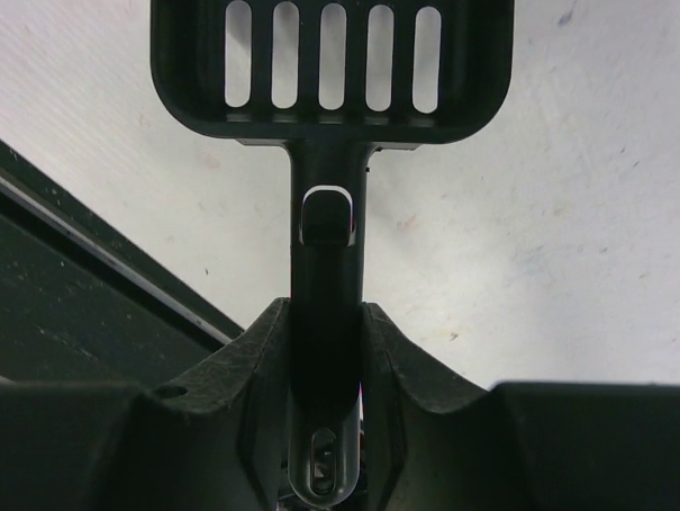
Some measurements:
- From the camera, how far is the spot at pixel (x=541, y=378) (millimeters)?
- 329 mm from the camera.
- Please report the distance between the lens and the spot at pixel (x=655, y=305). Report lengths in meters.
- It's roughly 0.277 m from the lens.
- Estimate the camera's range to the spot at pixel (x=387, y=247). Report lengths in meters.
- I'd estimate 0.238 m.
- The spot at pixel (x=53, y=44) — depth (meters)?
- It's about 0.165 m away.
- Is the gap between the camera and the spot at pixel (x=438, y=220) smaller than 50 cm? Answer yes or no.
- yes
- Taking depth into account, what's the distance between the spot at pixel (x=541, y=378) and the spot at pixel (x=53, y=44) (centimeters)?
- Looks like 35.1 cm.
